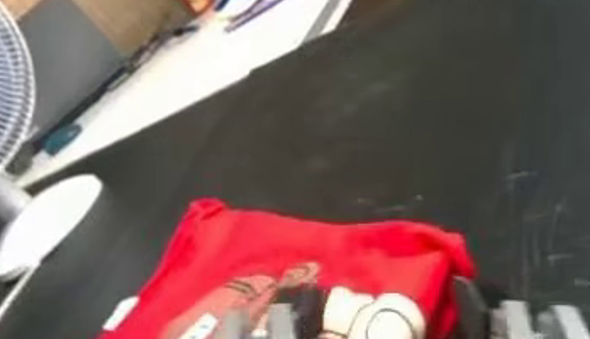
(1) What's the distance to the spot at pixel 243,150 from the camera position? In inches, please. Use a full sentence.
Solution: The spot at pixel 243,150 has a depth from the camera of 21.8 inches.
(2) Not the pixel distance, the real one: how far is the spot at pixel 550,88 from the spot at pixel 56,121? In inches, please. Use a full sentence.
Solution: The actual distance between the spot at pixel 550,88 and the spot at pixel 56,121 is close to 52.5 inches.
(3) Tell me how far into the scene the spot at pixel 451,61 sits, measured from the camera. In inches, please. Use a full sentence.
Solution: From the viewpoint of this photo, the spot at pixel 451,61 is 15.5 inches away.
(4) Find the depth of the spot at pixel 550,88. In inches, please. Use a full sentence.
Solution: The range from the camera to the spot at pixel 550,88 is 11.8 inches.
